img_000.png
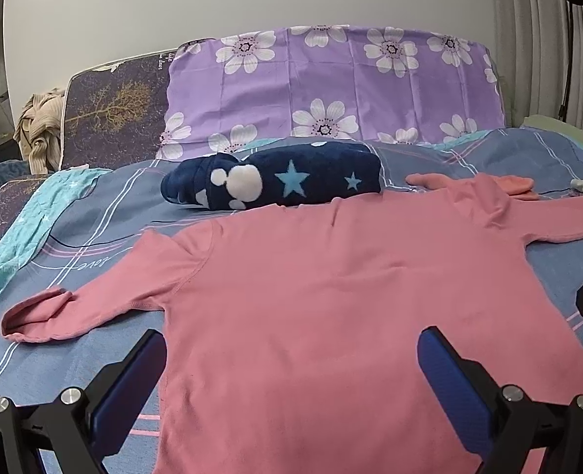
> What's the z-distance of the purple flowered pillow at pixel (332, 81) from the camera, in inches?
40.5
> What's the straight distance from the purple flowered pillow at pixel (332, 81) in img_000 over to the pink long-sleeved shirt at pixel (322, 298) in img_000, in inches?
39.4
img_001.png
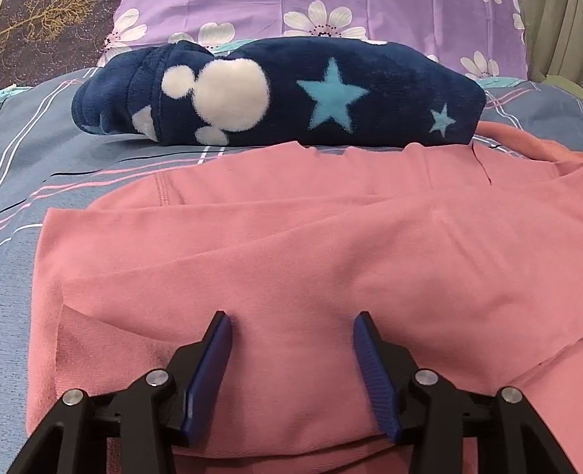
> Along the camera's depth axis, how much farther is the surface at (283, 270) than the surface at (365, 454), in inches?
1.9
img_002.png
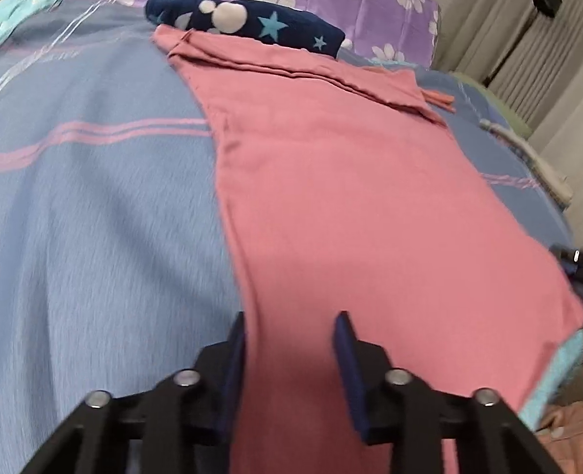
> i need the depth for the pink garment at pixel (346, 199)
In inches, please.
7.6
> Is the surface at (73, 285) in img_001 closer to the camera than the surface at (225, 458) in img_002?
No
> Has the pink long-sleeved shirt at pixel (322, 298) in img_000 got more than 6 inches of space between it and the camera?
Yes
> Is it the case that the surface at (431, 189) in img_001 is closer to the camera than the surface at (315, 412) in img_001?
No
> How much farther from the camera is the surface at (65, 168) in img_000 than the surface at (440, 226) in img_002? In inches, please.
30.3
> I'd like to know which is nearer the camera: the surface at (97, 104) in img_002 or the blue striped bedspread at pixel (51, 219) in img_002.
blue striped bedspread at pixel (51, 219) in img_002
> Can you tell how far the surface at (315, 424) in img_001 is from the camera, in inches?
3.4
